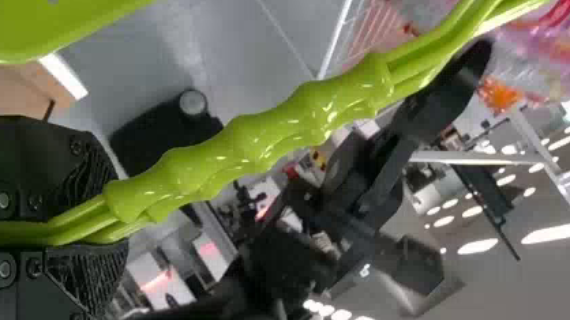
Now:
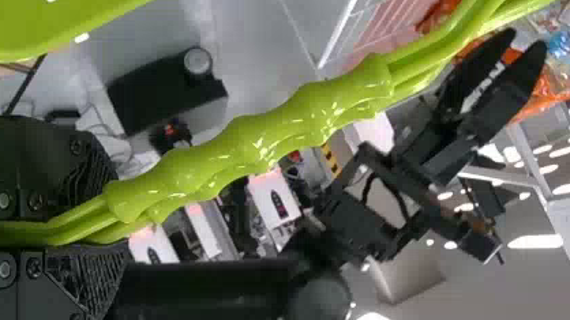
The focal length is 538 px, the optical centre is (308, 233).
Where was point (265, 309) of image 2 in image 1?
moved
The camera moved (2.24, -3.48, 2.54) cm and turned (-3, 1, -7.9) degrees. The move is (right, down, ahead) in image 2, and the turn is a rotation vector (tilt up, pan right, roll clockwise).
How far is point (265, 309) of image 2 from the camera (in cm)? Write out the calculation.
Same point in image 1: it moved, so can't triangulate
Depth ≈ 53.0 cm
